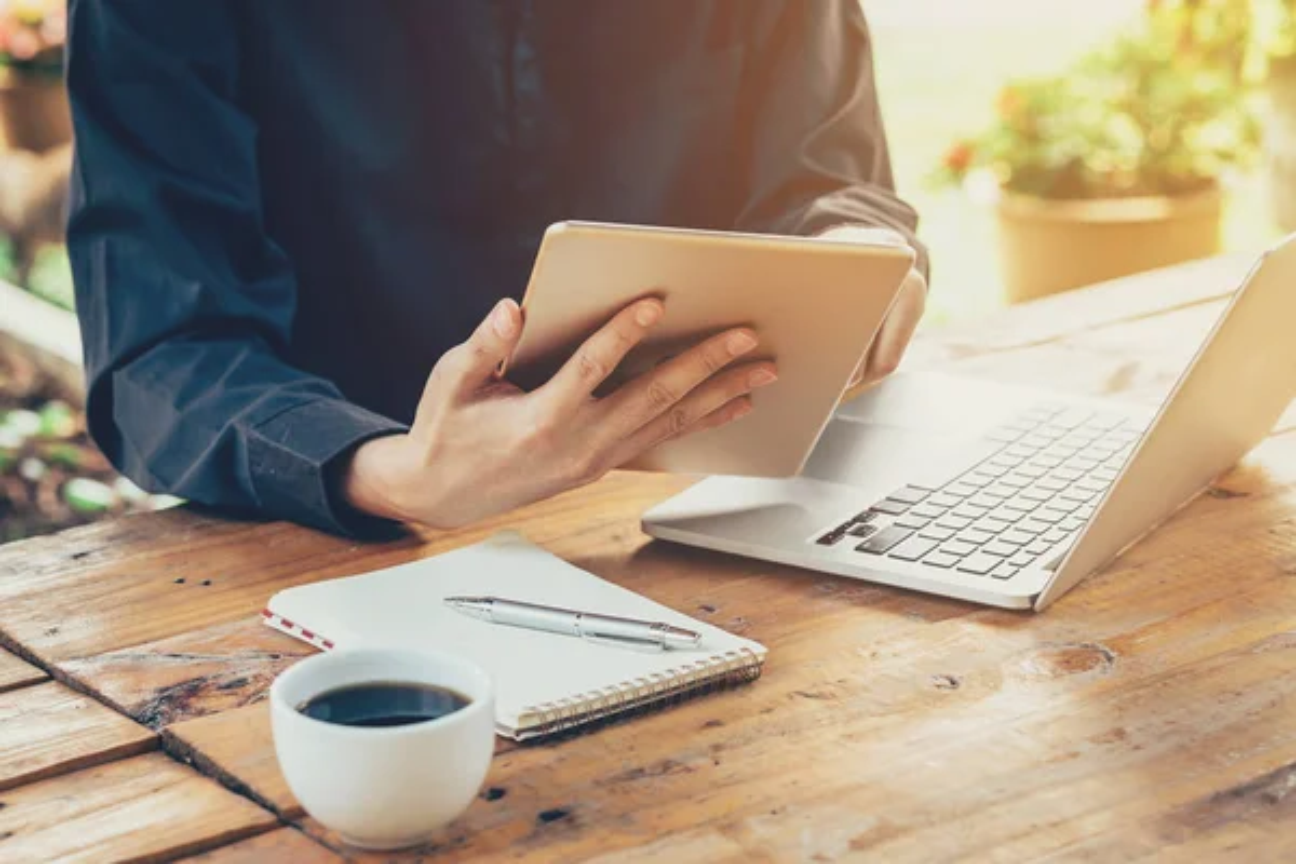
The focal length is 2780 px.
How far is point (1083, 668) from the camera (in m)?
1.41
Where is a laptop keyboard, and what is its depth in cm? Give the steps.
Position in the image: (1001, 500)
Endpoints: (819, 543), (1139, 435)
Apparent size = √((1139 − 819)² + (543 − 435)²) = 338 px
Real size ≈ 19.6 cm
Distance = focal length × real size / apparent size = 2780 × 19.6 / 338 = 161.2 cm
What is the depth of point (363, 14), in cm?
188.9
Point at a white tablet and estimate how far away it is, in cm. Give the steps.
Position in the image: (709, 301)
Endpoints: (528, 297), (869, 344)
Apparent size = √((869 − 528)² + (344 − 297)²) = 344 px
Real size ≈ 18.5 cm
Distance = focal length × real size / apparent size = 2780 × 18.5 / 344 = 149.5 cm
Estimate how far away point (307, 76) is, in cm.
189.2
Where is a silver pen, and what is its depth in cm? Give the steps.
Position in the image: (575, 623)
Endpoints: (446, 601), (698, 642)
Apparent size = √((698 − 446)² + (642 − 601)²) = 255 px
Real size ≈ 13.0 cm
Distance = focal length × real size / apparent size = 2780 × 13.0 / 255 = 141.7 cm
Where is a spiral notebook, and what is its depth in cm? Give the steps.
Position in the image: (517, 653)
Endpoints: (279, 592), (754, 679)
Apparent size = √((754 − 279)² + (679 − 592)²) = 483 px
Real size ≈ 24.6 cm
Distance = focal length × real size / apparent size = 2780 × 24.6 / 483 = 141.6 cm
